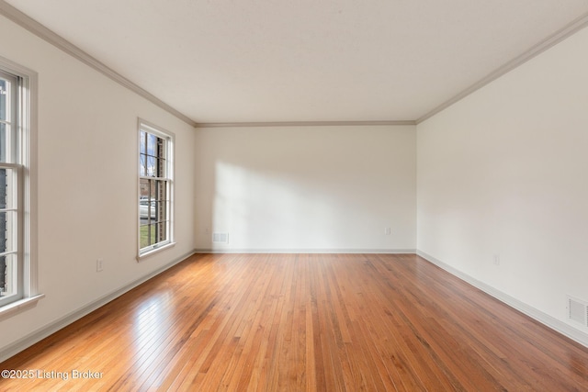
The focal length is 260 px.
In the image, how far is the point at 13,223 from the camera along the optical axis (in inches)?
81.3

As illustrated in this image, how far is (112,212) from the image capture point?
3.06m

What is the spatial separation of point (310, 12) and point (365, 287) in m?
3.14

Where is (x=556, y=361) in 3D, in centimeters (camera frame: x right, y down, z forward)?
(198, 125, 195)

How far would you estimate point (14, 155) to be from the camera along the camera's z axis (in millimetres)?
2070

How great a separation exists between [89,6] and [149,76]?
1.24 meters

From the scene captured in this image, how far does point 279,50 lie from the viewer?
101 inches

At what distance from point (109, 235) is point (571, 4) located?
480 cm

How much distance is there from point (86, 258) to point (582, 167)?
185 inches

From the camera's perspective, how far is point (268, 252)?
17.6ft

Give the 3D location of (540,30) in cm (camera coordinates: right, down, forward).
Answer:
(219, -147, 228)

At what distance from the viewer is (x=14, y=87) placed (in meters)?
2.08

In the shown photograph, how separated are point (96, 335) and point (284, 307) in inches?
68.7

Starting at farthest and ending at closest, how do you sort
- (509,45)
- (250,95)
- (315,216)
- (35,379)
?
(315,216) → (250,95) → (509,45) → (35,379)

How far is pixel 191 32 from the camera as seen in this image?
2.29 meters

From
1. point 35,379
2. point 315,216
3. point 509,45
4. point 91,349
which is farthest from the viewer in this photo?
point 315,216

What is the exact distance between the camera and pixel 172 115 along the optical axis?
448 centimetres

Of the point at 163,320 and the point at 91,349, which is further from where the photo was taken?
the point at 163,320

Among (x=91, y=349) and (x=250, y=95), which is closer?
(x=91, y=349)

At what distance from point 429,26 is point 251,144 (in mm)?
3792

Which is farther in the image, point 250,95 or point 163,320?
point 250,95

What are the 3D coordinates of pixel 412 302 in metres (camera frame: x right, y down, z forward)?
(1.37, 1.24, 2.98)

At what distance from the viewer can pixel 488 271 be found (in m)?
3.26
